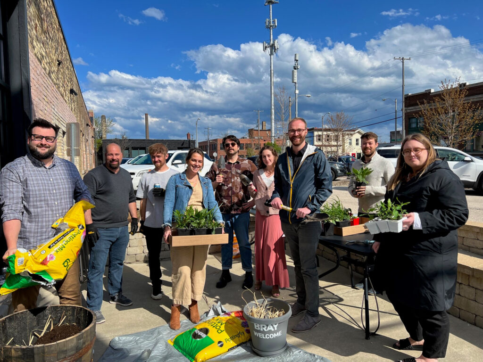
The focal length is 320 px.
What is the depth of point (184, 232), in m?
3.234
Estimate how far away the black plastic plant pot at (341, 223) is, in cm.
365.1
